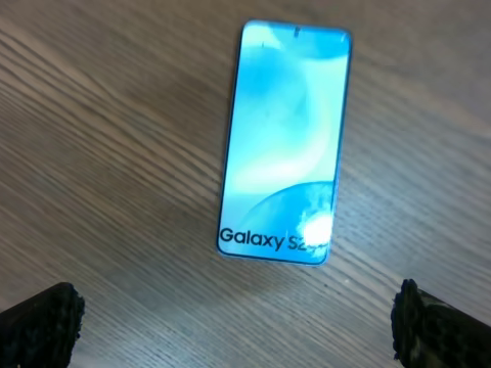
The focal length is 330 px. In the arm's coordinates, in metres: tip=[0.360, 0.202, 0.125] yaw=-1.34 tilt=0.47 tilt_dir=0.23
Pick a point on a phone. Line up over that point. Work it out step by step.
Phone: pixel (279, 180)
Spot straight below the gripper: (238, 238)
Error right in the picture ≈ 0.027 m
Error up in the picture ≈ 0.039 m
Picture right, in the arm's axes = (cos(yaw), sin(yaw)) = (cos(-1.34), sin(-1.34)) = (0.229, -0.973)
Picture up, in the arm's axes = (-sin(yaw), cos(yaw)) = (0.973, 0.229)
Move = error right * picture right + error up * picture up = 0.027 * (0.229, -0.973) + 0.039 * (0.973, 0.229) = (0.044, -0.017) m
New position = tip + move = (0.360, 0.202) + (0.044, -0.017) = (0.404, 0.185) m
Length of the move = sqrt(0.044^2 + (-0.017)^2) = 0.047 m
Already lined up (within 0.02 m)? 0.047 >= 0.02, so no
